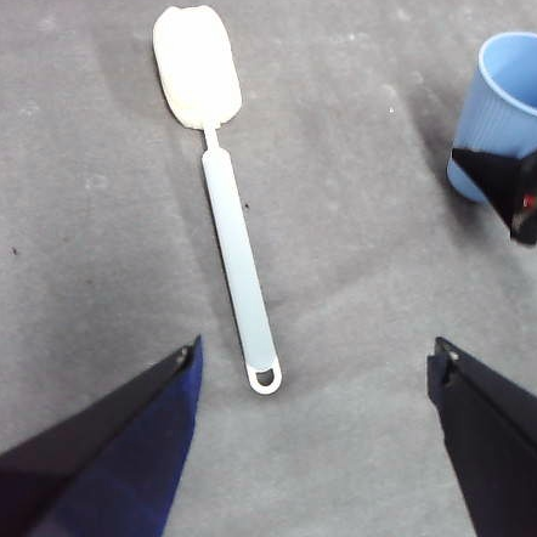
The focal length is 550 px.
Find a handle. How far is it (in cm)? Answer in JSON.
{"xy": [264, 372], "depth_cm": 33.3}
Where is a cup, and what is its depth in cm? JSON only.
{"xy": [533, 88], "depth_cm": 41.5}
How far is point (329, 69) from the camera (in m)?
0.485
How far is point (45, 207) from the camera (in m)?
0.348
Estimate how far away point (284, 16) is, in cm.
50.3
